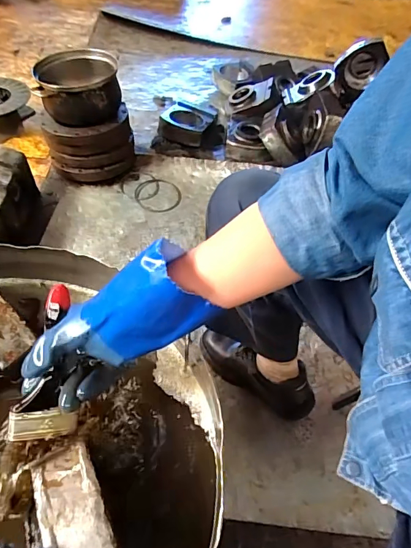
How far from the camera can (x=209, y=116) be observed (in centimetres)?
144.8

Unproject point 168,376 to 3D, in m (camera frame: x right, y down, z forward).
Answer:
(-0.053, 0.147, 0.580)

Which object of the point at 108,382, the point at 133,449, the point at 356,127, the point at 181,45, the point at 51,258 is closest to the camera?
the point at 356,127

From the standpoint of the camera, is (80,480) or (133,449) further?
(133,449)

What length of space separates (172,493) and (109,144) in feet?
3.168

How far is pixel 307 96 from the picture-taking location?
57.62 inches

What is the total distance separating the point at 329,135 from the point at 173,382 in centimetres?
108.8

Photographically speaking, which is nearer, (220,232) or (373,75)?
(220,232)

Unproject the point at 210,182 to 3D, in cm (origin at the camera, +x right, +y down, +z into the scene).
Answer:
(1.5, -29.4, 130.6)

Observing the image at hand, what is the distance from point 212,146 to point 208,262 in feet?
3.599

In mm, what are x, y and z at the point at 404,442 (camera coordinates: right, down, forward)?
(147, 125, 302)

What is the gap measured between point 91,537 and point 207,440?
18.8 cm

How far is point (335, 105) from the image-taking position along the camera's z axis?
1.499 meters

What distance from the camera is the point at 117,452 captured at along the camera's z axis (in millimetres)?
512

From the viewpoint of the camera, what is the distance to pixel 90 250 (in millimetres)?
1096

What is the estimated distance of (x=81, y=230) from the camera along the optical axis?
3.706ft

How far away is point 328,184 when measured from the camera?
353 millimetres

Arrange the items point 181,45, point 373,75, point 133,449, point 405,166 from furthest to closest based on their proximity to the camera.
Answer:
point 181,45 > point 373,75 > point 133,449 > point 405,166

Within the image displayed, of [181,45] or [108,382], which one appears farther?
[181,45]

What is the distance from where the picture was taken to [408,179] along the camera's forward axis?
0.279 meters

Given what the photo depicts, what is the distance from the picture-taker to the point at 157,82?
170.6 centimetres

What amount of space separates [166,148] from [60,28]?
3.470 ft

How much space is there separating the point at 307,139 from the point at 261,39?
0.970 m
